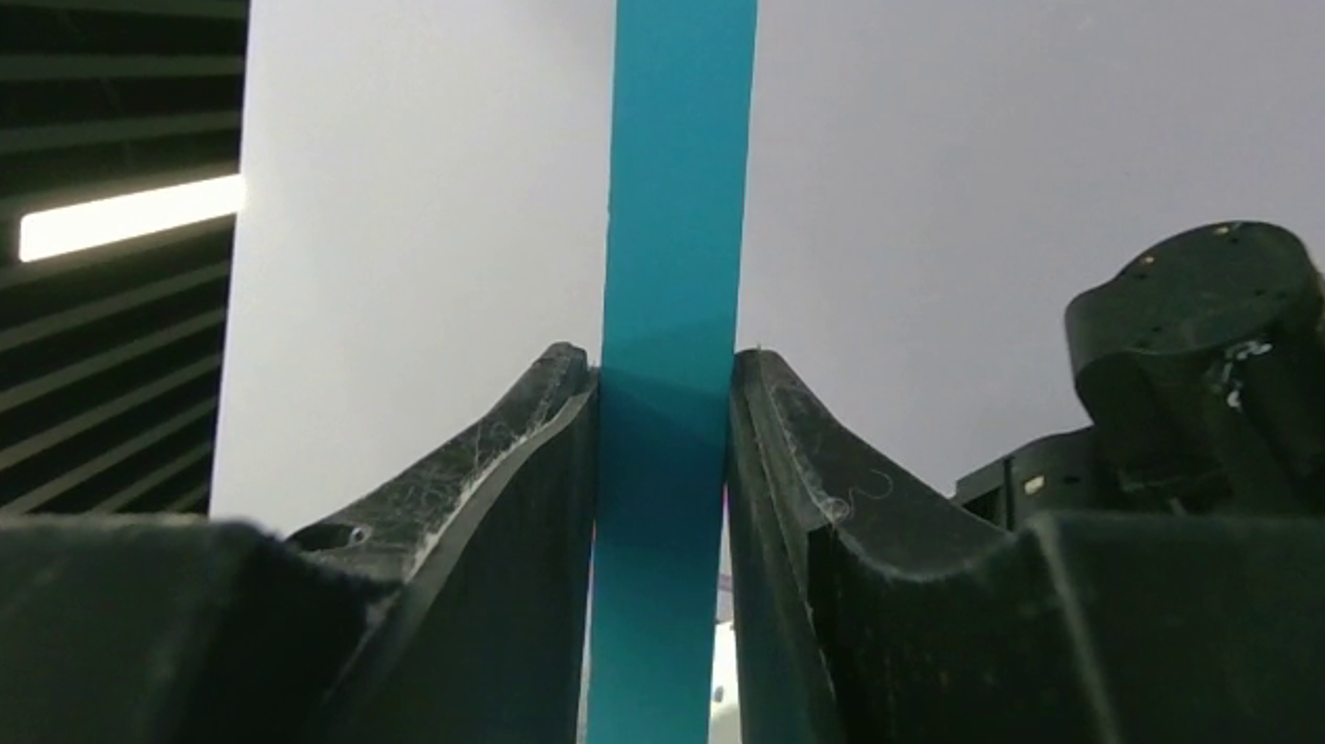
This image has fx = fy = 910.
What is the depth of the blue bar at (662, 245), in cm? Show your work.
Real size ≈ 1.9 cm
Opposite edges: (606, 243), (738, 249)
Size in pixels = √((738 - 606)² + (249 - 243)²) = 132 px
Distance from the camera = focal length · real size / size in pixels = 910 · 1.9 / 132 = 13.1 cm
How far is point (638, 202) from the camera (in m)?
0.127
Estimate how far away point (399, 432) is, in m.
0.822
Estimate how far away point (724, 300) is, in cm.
12.9
